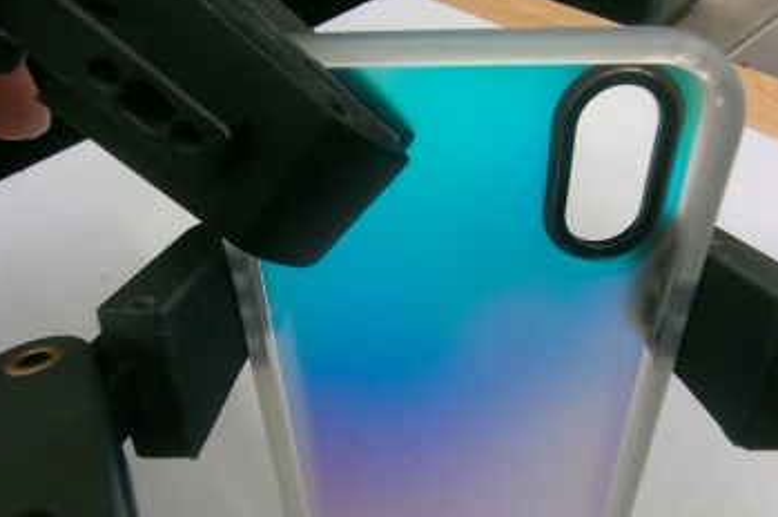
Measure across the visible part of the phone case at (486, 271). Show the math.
Actual span ~ 7.0 cm
Edges: (237, 271), (698, 271)
Apparent span = 698 - 237 = 461 px
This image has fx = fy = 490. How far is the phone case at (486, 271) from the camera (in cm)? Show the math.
Distance = focal length * actual span / apparent span = 490 * 7.0 / 461 = 7.4 cm
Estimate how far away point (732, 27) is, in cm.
158.6
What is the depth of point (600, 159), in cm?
31.2
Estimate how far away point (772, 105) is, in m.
0.357
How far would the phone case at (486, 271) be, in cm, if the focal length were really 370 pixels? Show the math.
Distance = focal length * actual span / apparent span = 370 * 7.0 / 461 = 5.6 cm
